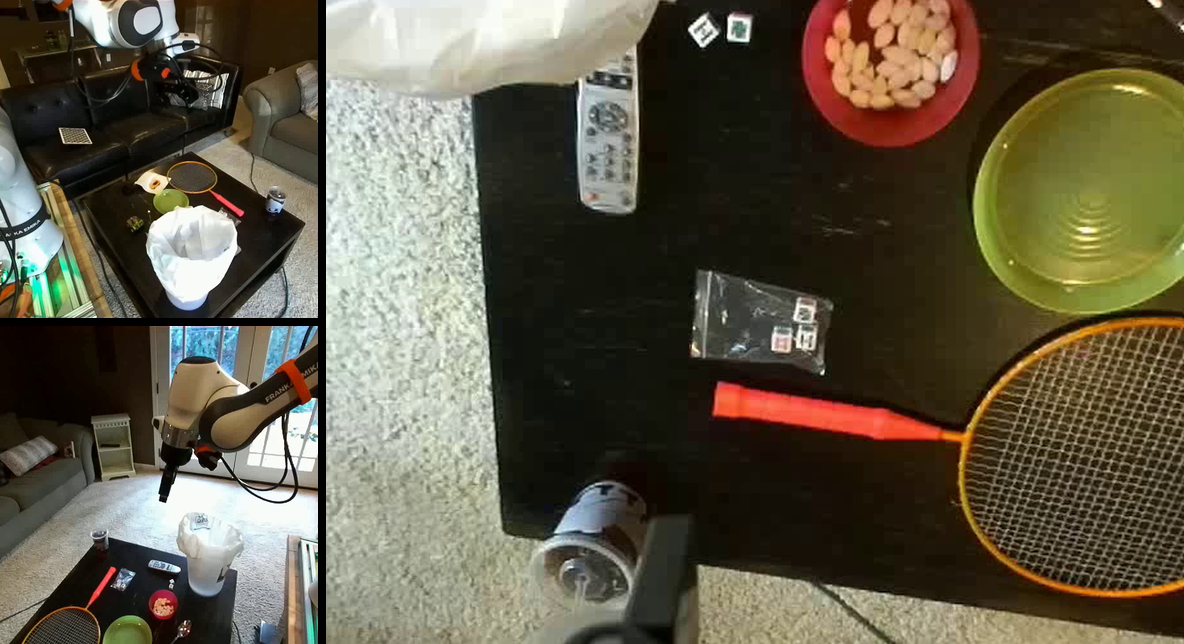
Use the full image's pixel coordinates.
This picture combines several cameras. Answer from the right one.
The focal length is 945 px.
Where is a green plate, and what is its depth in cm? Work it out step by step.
Pixel: (1086, 178)
Edges: (1049, 86), (1153, 297)
Size in pixels = √((1153 - 1049)² + (297 - 86)²) = 235 px
Physical size ≈ 19.0 cm
Distance from the camera = focal length × physical size / size in pixels = 945 × 19.0 / 235 = 76.4 cm
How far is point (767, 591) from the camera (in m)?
1.543
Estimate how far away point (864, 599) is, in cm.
151.6
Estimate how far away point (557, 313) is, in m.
0.845
